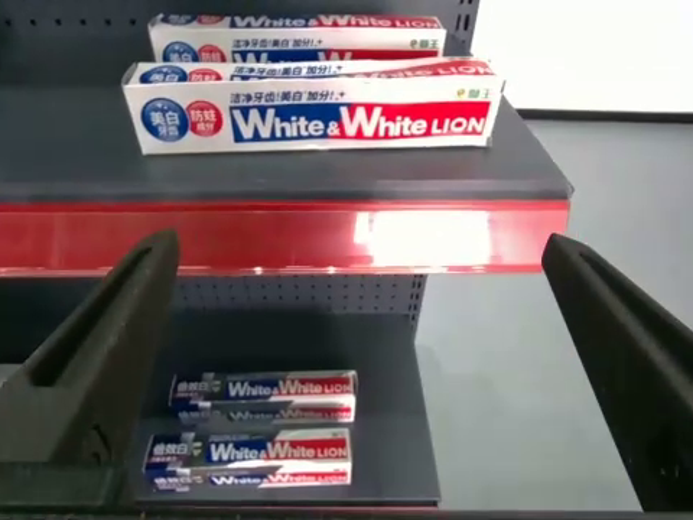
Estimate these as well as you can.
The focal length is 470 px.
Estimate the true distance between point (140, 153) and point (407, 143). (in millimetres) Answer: 162 mm
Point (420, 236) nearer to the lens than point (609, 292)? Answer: nope
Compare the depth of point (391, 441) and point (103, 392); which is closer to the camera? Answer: point (103, 392)
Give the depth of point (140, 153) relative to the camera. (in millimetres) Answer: 282 mm
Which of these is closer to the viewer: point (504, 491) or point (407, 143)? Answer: point (407, 143)
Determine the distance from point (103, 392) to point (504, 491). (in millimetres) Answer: 1132 mm
